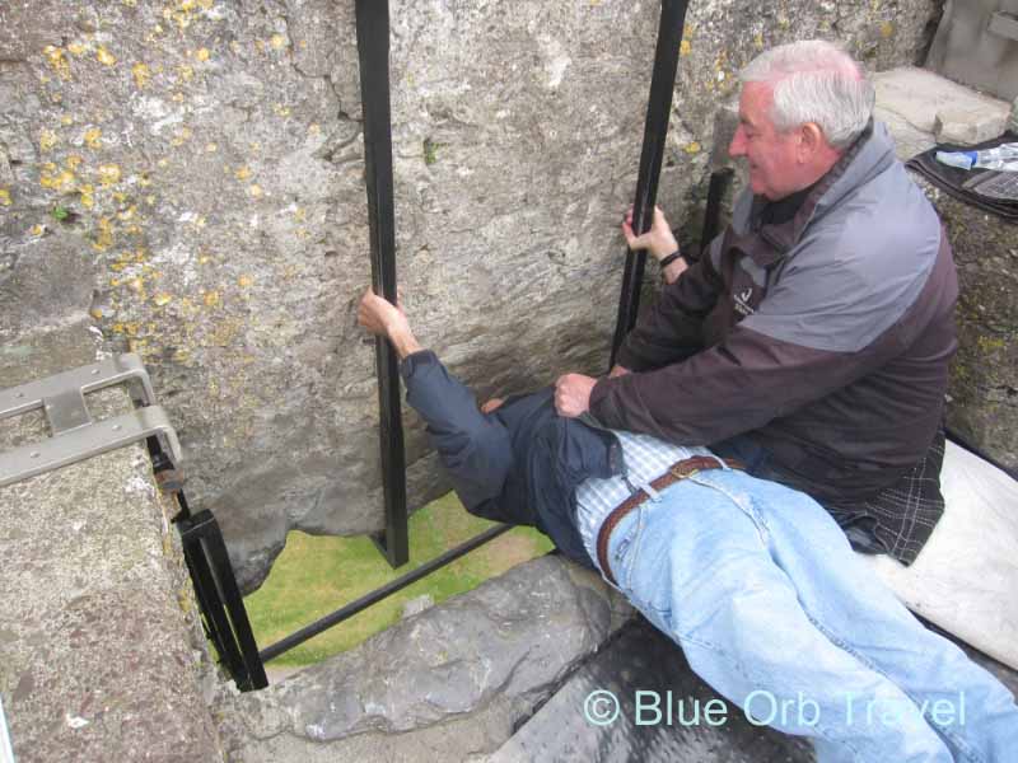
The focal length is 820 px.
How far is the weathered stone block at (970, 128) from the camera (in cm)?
267.6
